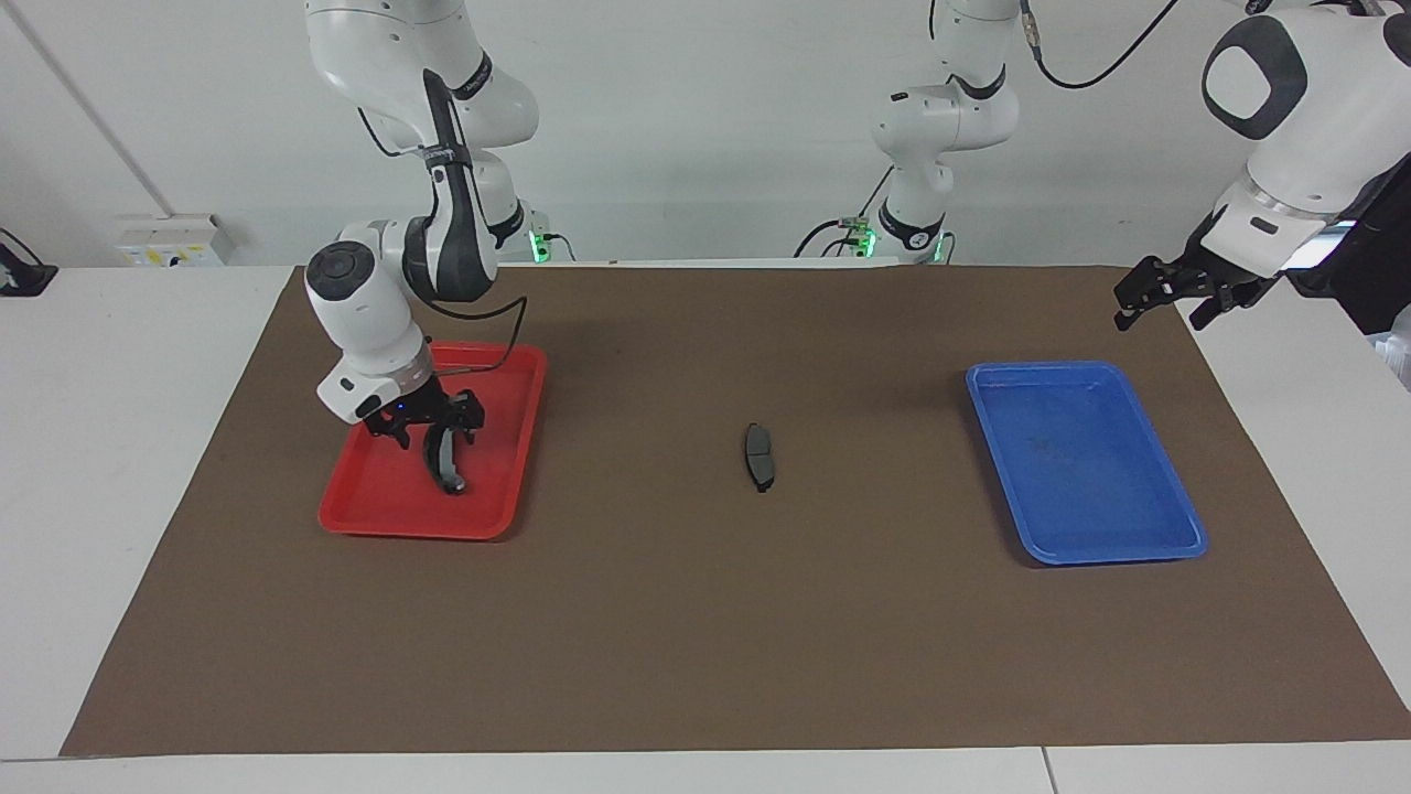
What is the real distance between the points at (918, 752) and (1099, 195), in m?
1.760
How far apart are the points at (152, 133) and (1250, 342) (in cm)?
240.4
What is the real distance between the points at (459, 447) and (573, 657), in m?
0.357
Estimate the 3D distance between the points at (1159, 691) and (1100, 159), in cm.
151.3
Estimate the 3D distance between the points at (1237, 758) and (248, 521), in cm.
128.8
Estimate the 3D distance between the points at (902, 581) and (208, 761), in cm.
85.3
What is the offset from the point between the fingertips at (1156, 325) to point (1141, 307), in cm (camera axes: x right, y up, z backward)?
-5.0, 1.5, 5.0
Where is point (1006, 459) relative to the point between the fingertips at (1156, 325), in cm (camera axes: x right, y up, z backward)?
-8.1, -17.5, -21.1
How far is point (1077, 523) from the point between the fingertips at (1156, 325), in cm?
31.0
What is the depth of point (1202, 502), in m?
0.987
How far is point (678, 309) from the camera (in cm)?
118.7
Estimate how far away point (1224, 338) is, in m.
1.175
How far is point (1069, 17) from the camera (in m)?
1.518
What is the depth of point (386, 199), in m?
1.835
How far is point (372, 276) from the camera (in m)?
0.692
